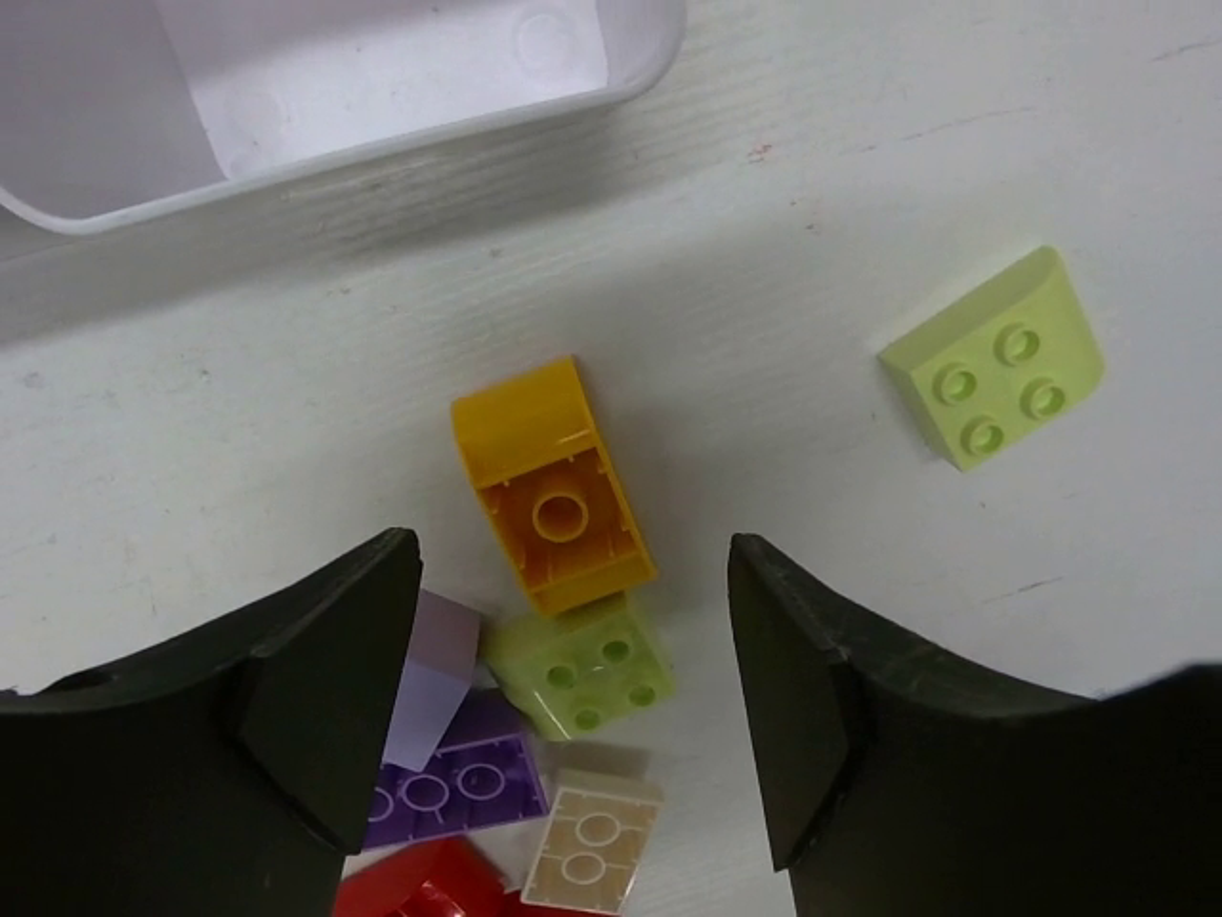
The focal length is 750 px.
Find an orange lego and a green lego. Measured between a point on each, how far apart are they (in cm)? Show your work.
Orange lego: pixel (537, 459), depth ≈ 17.1 cm
Green lego: pixel (999, 363), depth ≈ 17.4 cm
Gap in the image plane ≈ 11.0 cm
Depth gap = 17.4 - 17.1 = 0.3 cm
Total distance = √(gap in the image plane² + depth gap²) = √(11.0² + 0.3²) = 11.0 cm
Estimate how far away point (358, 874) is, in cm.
24.2
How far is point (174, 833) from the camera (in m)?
0.07
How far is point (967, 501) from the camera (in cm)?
20.8
